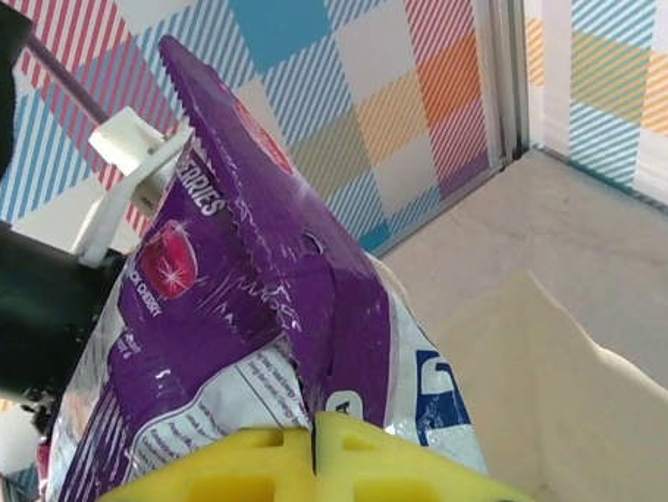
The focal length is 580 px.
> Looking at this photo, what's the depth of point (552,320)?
0.284 meters
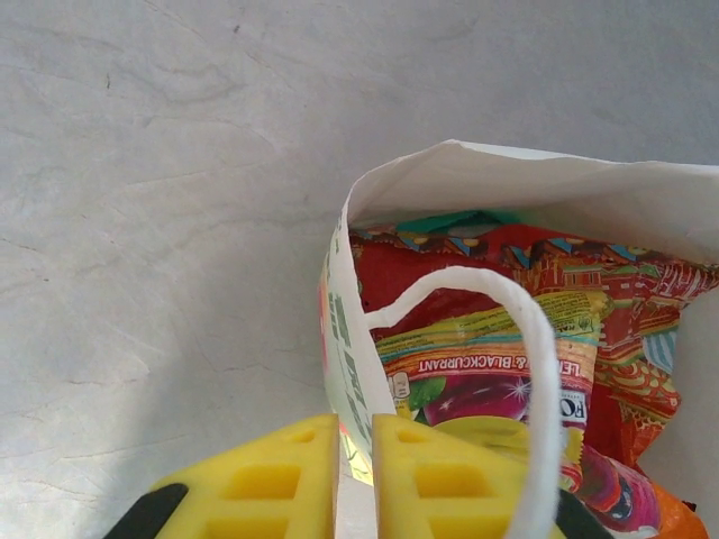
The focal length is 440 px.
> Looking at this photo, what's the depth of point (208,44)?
0.367 meters
